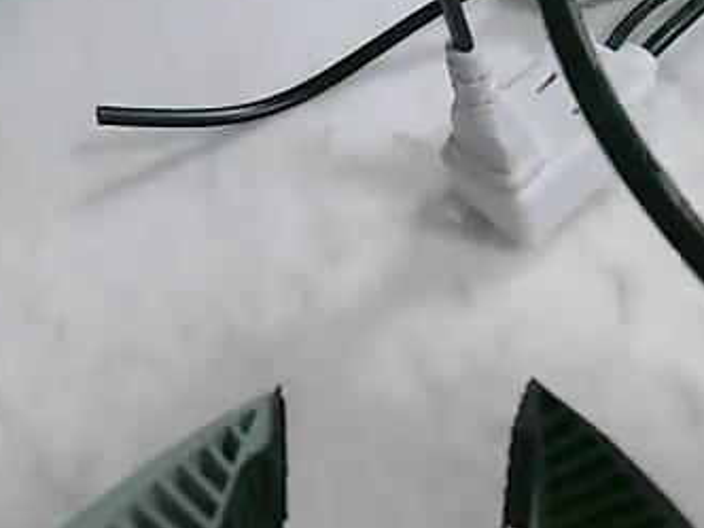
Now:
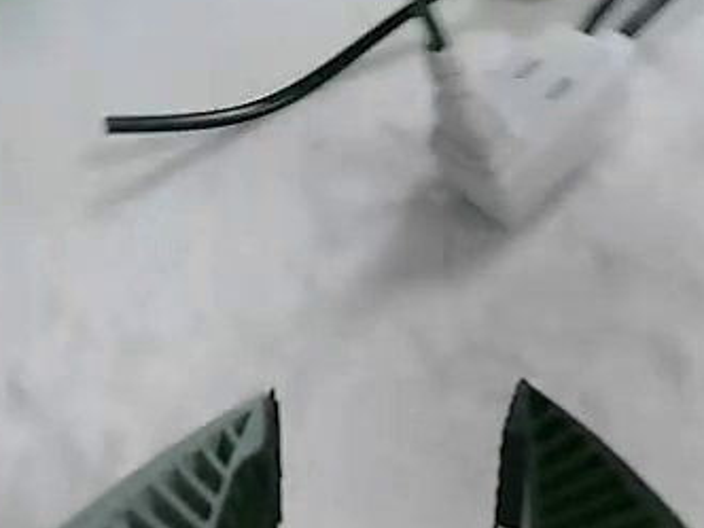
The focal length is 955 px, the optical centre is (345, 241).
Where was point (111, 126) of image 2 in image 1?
[103, 117]
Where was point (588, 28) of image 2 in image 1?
[613, 45]
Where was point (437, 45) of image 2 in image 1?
[466, 45]
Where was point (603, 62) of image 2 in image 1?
[629, 80]
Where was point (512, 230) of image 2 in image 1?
[527, 250]
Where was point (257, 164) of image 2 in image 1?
[258, 166]
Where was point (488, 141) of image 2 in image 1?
[510, 154]
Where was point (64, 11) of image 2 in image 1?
out of view
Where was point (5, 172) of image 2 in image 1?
out of view
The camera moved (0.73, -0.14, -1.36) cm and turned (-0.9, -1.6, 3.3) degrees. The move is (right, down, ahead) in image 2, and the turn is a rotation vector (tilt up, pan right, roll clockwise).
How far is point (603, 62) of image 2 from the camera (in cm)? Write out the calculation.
Same point in image 1: (629, 80)
Lens distortion: small
Corrected for the turn = (629, 80) rotated by (0.9, 1.6, -3.3) degrees = (649, 46)
Disparity in x = 649 - 603 = 46 px
Pixels from centre = 649 - 345 = 304 px
Depth = (focal length * move right - pixels from centre * move ahead) / disparity = (955 * 0.73 - 304 * (-1.36)) / 46 = (697.15 - (-413.44)) / 46 = 1110.59 / 46 = 24.1 cm
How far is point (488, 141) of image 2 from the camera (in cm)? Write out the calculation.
Same point in image 1: (510, 154)
Lens distortion: small
Corrected for the turn = (510, 154) rotated by (0.9, 1.6, -3.3) degrees = (532, 128)
Disparity in x = 532 - 488 = 44 px
Pixels from centre = 532 - 345 = 187 px
Depth = (focal length * move right - pixels from centre * move ahead) / disparity = (955 * 0.73 - 187 * (-1.36)) / 44 = (697.15 - (-254.32)) / 44 = 951.47 / 44 = 21.6 cm
